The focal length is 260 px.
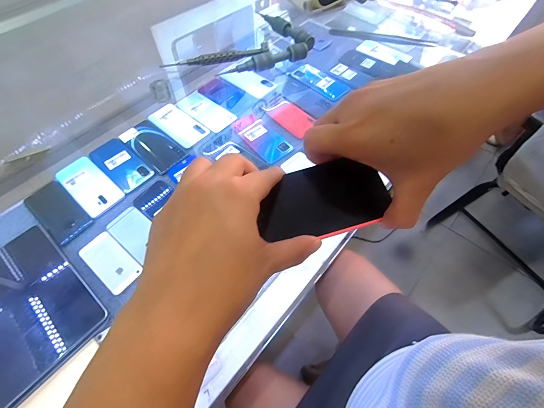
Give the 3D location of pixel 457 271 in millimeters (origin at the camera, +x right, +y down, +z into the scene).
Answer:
(779, 282, 1107)

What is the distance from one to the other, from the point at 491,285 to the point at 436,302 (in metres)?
0.230

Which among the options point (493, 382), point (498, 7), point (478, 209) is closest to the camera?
point (493, 382)

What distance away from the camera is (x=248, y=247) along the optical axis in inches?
5.40

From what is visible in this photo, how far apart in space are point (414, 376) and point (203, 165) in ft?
0.744

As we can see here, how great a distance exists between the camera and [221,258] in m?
0.129

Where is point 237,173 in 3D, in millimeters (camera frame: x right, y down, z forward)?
(-23, -20, 175)

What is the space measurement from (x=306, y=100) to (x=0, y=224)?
72.4 centimetres

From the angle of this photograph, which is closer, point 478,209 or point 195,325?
point 195,325

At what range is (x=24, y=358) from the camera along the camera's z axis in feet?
1.683

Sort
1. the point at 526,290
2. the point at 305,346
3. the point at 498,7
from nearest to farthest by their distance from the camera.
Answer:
the point at 498,7 → the point at 305,346 → the point at 526,290

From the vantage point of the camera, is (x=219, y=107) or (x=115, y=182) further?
(x=219, y=107)

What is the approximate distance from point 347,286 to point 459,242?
873 millimetres

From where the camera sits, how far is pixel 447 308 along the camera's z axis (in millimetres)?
1069

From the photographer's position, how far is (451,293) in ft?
3.533

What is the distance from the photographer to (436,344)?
21.4 cm

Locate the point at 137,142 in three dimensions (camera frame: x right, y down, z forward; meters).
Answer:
(-0.337, -0.153, 0.661)

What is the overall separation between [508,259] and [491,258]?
65 millimetres

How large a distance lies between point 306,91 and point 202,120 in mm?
290

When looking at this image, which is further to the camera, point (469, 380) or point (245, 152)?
point (245, 152)

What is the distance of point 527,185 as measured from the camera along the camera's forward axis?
0.771m

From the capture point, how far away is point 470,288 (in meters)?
1.075

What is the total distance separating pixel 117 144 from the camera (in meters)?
0.616
